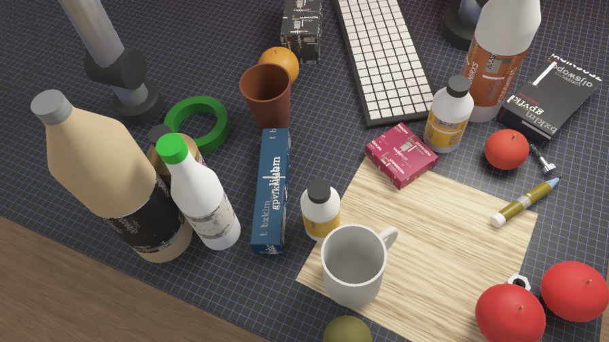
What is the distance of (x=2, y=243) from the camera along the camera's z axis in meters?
1.42

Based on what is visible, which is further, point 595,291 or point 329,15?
point 329,15

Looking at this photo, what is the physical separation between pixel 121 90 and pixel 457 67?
0.58m

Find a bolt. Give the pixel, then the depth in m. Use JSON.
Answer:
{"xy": [546, 166], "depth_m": 0.666}

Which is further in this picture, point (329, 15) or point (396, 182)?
point (329, 15)

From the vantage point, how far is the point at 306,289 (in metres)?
0.61

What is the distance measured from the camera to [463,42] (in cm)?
80.2

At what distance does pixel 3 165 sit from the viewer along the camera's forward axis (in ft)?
2.51

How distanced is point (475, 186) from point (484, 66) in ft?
0.58

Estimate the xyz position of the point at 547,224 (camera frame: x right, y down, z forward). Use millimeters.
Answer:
(347, 76, 637)

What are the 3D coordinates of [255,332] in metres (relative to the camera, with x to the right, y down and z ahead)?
(-0.064, 0.214, 0.592)

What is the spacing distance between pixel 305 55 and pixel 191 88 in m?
0.22

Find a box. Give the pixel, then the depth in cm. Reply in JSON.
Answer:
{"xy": [271, 193], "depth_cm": 65.5}

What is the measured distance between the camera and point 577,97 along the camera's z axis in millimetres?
702

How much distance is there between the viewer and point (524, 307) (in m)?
0.51

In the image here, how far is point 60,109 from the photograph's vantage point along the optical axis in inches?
15.99

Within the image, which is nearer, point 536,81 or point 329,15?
point 536,81

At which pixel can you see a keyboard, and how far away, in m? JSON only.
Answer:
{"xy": [385, 62], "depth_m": 0.798}

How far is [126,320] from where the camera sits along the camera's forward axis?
1263 millimetres

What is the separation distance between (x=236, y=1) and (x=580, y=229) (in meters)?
0.76
